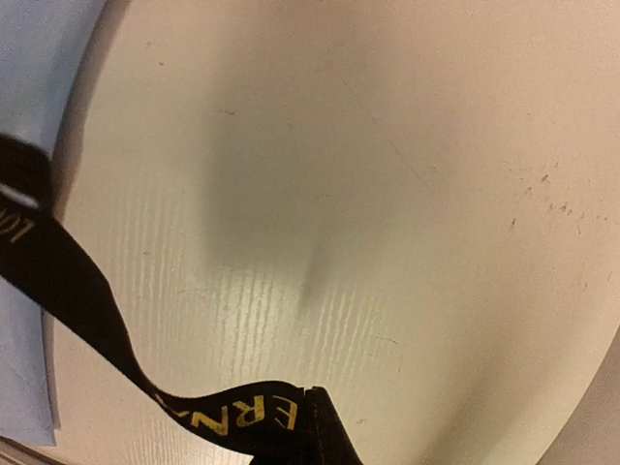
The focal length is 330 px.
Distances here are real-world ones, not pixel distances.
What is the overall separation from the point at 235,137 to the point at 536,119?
15.8cm

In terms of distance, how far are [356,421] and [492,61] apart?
0.729 ft

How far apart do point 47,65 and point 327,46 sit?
0.14 meters

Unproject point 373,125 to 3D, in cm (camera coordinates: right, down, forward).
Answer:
(3.2, -4.8, 14.3)

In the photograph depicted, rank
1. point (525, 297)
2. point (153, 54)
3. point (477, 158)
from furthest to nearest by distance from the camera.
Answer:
point (525, 297) > point (477, 158) > point (153, 54)

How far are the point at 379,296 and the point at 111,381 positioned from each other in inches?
6.64

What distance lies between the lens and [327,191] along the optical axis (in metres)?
0.15

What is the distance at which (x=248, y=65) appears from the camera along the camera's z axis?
0.13 metres

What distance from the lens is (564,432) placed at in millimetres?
220

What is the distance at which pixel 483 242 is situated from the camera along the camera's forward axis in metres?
0.16

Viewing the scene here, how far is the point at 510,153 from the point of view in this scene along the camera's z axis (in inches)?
5.87

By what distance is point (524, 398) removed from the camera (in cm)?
19.6

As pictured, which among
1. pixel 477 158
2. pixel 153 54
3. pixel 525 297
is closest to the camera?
pixel 153 54

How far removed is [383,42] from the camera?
5.25 inches

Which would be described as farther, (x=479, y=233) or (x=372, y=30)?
(x=479, y=233)

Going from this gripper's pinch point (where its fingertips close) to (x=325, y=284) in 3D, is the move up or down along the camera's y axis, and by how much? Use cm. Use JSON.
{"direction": "up", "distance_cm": 2.6}

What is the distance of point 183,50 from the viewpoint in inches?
5.10

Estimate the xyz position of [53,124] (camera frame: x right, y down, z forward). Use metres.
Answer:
(-0.128, -0.056, 0.132)

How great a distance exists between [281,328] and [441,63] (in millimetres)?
154

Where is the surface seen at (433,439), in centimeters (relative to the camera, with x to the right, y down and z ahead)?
(9.4, 14.9, 19.7)

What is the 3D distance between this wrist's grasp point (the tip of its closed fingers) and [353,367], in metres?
0.09

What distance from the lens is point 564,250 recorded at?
166 mm

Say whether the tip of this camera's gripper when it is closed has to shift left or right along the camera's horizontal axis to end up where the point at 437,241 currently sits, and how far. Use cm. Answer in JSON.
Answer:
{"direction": "right", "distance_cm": 6.5}

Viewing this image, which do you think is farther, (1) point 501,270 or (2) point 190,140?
(1) point 501,270

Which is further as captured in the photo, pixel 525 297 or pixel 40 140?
pixel 525 297

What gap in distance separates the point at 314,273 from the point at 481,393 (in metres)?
0.15

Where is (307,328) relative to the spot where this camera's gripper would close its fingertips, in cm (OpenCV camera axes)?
(0.0, -0.2, 7.3)
